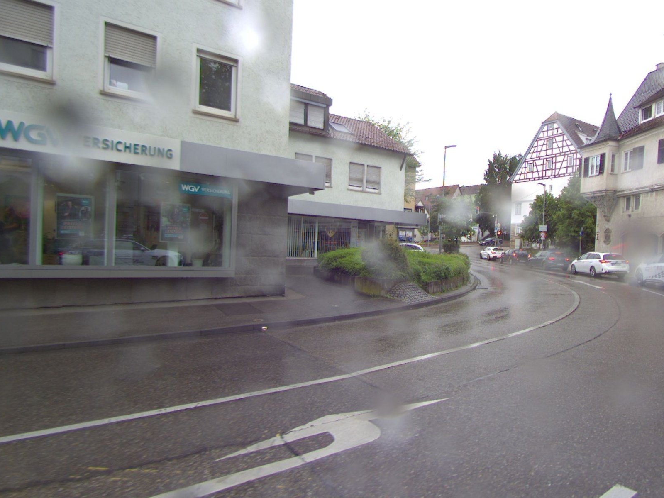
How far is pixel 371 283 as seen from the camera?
12.5 metres

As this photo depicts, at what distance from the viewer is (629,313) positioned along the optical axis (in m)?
9.60

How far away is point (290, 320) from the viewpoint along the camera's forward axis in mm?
8711

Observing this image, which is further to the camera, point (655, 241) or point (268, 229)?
point (655, 241)

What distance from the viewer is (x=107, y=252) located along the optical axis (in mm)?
9080

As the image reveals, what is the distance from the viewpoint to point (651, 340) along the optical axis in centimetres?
665

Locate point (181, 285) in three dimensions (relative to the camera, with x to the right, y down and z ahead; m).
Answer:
(-3.60, 0.84, 10.12)

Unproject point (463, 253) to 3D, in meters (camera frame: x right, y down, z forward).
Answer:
(6.72, 0.23, 20.37)

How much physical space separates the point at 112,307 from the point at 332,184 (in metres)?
14.9

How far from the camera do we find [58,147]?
329 inches

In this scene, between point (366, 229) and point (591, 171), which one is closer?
point (366, 229)

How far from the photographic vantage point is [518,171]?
6073 centimetres

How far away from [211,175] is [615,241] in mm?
30193

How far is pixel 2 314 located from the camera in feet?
26.6

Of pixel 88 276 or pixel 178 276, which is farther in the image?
pixel 178 276

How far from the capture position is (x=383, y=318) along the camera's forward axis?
40.1 ft

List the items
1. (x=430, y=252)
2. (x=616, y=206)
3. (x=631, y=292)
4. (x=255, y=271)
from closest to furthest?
(x=255, y=271)
(x=631, y=292)
(x=430, y=252)
(x=616, y=206)

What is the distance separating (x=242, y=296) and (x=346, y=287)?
358 cm

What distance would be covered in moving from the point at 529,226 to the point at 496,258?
988 centimetres

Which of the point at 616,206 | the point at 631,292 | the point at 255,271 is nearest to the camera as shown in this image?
the point at 255,271

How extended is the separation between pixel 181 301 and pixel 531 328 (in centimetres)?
771

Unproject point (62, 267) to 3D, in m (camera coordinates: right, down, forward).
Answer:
(-5.47, 0.37, 8.71)

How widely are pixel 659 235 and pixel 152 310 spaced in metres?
29.6
